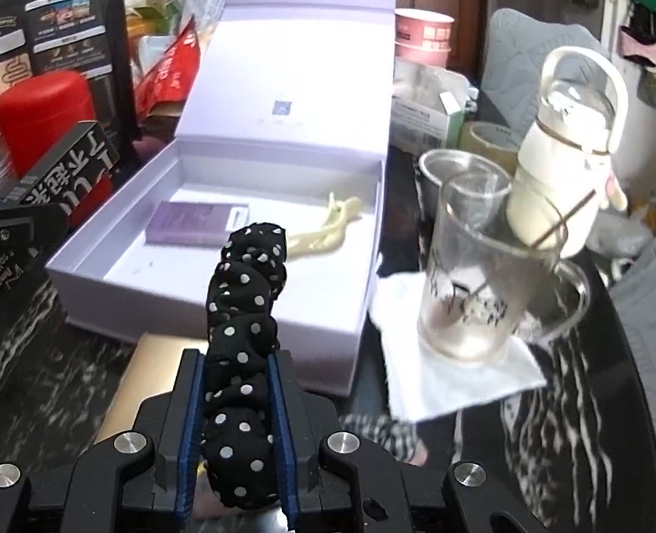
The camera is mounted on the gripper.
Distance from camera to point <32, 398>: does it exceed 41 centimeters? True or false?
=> false
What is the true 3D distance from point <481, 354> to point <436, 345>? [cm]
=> 3.3
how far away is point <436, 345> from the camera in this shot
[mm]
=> 286
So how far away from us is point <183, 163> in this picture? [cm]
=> 42.6
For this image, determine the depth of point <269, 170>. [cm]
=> 41.8
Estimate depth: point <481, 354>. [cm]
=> 27.4
